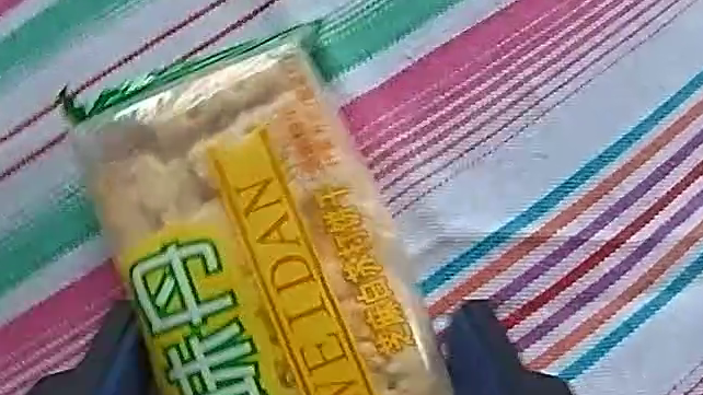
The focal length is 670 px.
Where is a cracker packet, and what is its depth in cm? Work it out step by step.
Location: (298, 367)
Endpoints: (153, 368), (413, 280)
Size in the image = sqrt((413 - 153)**2 + (368 - 280)**2) = 274 px
Real size ~ 4.7 cm
Distance = focal length * real size / size in the image = 670 * 4.7 / 274 = 11.5 cm
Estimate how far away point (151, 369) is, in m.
0.113
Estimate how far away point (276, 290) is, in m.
0.109
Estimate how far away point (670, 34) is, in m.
0.139
